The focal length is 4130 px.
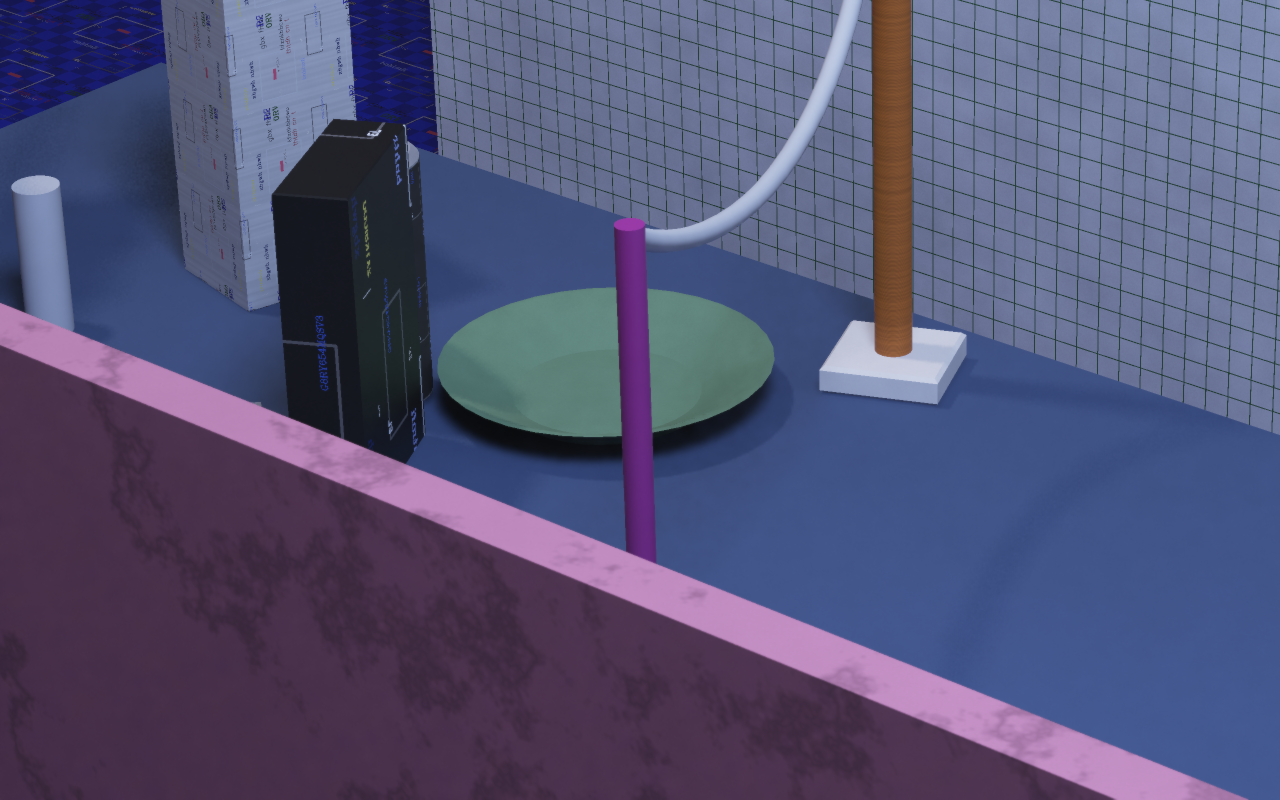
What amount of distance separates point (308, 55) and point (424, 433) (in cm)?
22.5

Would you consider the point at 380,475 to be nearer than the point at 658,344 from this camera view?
Yes

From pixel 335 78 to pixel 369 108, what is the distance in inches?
103.17

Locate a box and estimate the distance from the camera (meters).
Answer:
(351, 288), 1.890 meters

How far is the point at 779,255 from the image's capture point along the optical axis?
8.274ft

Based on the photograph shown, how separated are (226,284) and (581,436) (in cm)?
28.4

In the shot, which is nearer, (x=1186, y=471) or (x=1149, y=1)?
(x=1186, y=471)

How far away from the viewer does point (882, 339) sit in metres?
2.045

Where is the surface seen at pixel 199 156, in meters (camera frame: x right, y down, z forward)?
(-0.229, -0.127, 2.147)

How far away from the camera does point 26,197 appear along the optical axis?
6.874ft

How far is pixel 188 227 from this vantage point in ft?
7.161

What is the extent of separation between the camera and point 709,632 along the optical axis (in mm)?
1098

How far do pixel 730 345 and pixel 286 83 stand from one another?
267 mm

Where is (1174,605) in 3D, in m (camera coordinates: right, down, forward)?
(0.239, 0.092, 1.848)

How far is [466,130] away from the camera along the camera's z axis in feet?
8.766

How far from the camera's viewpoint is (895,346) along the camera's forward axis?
80.48 inches

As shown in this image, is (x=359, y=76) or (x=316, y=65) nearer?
(x=316, y=65)

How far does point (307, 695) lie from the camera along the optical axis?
1228 millimetres
